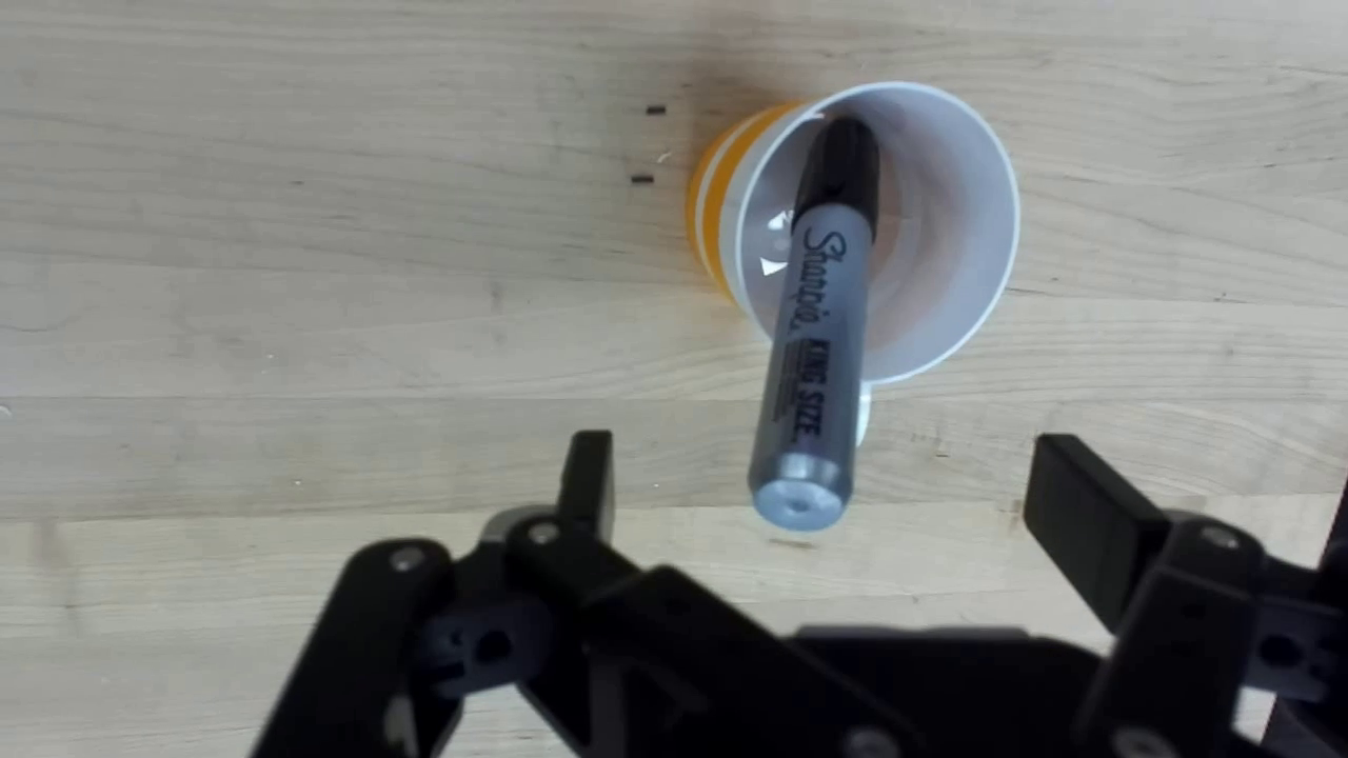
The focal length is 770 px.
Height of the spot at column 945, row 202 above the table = 57 millimetres
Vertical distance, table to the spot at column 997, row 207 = 78 millimetres
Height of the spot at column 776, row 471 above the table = 127 millimetres
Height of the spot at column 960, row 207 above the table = 63 millimetres
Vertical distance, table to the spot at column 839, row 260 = 82 millimetres
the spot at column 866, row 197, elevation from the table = 59 millimetres
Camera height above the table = 258 millimetres
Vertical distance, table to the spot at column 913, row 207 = 42 millimetres
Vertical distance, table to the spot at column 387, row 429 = 0 millimetres
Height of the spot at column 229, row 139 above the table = 0 millimetres
